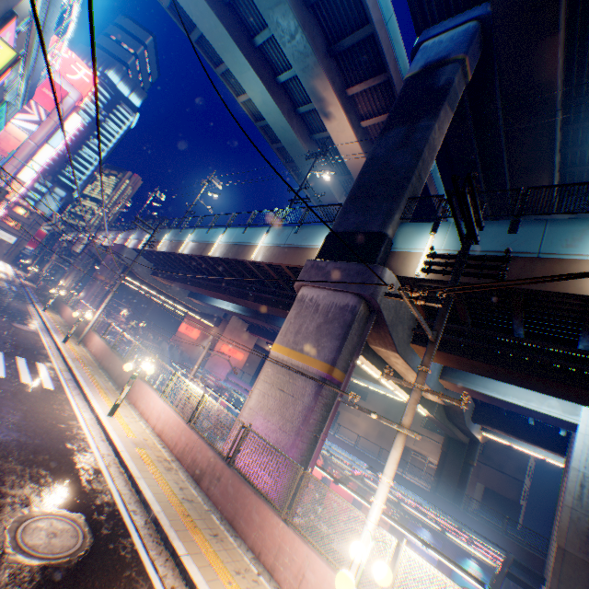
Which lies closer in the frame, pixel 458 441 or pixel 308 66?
pixel 308 66

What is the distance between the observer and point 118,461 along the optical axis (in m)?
8.56

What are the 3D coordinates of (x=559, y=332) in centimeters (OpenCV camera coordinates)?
(913, 132, 1016)

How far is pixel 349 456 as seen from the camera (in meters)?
22.5

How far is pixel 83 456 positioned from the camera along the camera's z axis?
802 centimetres

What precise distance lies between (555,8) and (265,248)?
1786 centimetres

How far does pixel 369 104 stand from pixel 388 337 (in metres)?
19.3

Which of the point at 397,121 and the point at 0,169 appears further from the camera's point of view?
the point at 0,169

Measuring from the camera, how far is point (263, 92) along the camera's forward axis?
77.4 ft

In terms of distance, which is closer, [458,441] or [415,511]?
[415,511]

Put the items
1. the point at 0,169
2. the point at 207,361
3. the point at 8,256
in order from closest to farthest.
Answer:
the point at 0,169 → the point at 207,361 → the point at 8,256

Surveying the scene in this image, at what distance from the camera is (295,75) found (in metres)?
22.5

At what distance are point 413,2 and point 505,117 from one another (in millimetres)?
8734

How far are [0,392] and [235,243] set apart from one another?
45.2 feet

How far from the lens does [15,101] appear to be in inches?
700

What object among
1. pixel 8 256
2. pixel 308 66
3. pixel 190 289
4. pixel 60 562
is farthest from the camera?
pixel 8 256

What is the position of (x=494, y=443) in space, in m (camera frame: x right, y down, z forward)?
(26.74, 19.86, 39.34)

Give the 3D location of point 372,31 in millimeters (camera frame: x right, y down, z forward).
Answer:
(4741, -16018, 17953)

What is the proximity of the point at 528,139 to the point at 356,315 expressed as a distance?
18753 mm

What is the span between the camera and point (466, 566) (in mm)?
20891

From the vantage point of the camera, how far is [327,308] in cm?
1162

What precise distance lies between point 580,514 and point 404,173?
50.9ft

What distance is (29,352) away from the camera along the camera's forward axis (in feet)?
46.5
